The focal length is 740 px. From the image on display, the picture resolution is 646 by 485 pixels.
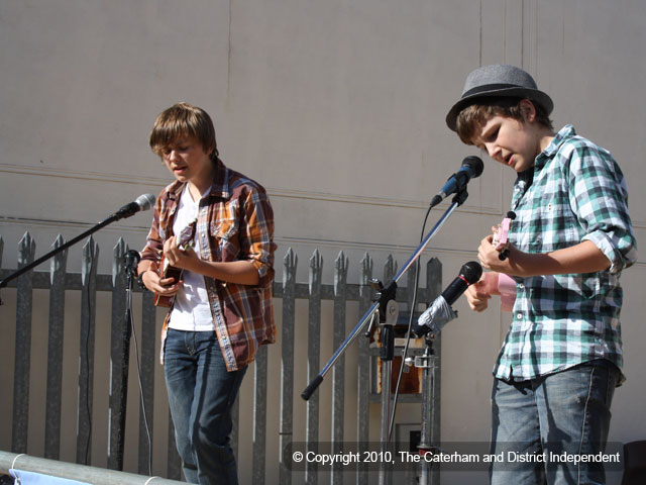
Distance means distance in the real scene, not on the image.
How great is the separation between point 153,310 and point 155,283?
69.6 inches

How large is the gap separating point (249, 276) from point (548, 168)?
3.67 ft

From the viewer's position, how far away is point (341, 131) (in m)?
5.41

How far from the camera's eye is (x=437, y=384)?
5.25 metres

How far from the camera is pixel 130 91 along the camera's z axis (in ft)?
15.5

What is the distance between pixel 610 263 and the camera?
5.98 feet

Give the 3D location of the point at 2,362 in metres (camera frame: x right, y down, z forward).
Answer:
(-1.83, 0.68, 4.19)

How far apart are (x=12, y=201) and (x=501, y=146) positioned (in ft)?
10.7

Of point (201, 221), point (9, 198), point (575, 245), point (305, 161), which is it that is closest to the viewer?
point (575, 245)

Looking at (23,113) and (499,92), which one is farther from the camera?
(23,113)

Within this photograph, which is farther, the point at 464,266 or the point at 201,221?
the point at 201,221

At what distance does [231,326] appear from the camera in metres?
2.59

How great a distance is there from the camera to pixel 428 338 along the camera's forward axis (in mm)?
2258

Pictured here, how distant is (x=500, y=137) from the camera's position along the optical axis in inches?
82.0

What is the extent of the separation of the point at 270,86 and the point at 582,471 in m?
3.87

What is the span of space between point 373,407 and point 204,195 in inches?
113

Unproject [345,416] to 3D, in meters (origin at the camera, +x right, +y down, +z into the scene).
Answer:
(0.16, 1.21, 5.11)

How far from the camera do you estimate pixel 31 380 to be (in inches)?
168

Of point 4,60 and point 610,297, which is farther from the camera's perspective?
point 4,60

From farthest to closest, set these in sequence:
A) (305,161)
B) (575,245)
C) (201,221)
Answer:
(305,161) → (201,221) → (575,245)

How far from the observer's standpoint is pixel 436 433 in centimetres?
524

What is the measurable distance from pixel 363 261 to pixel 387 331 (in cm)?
260

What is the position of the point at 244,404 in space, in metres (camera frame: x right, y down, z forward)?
(-0.51, 1.06, 4.83)
